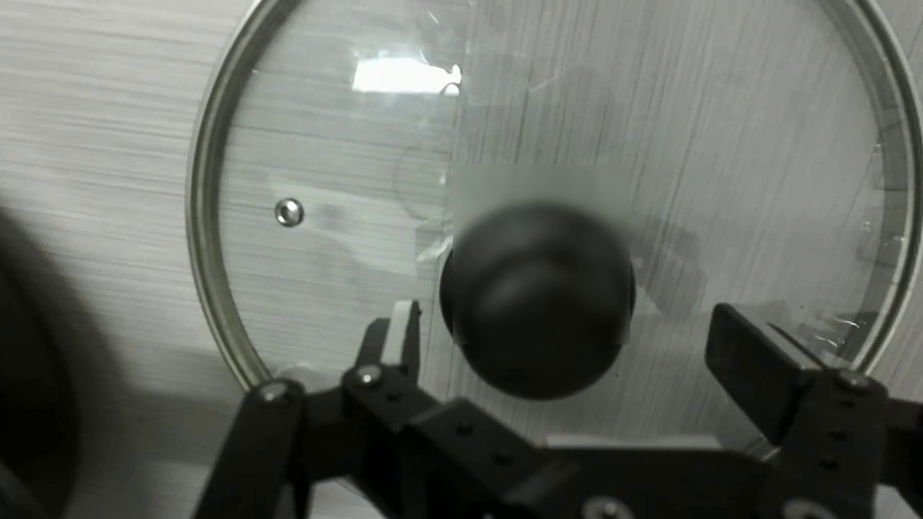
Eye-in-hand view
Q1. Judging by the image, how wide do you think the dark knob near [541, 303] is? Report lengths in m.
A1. 0.062m.

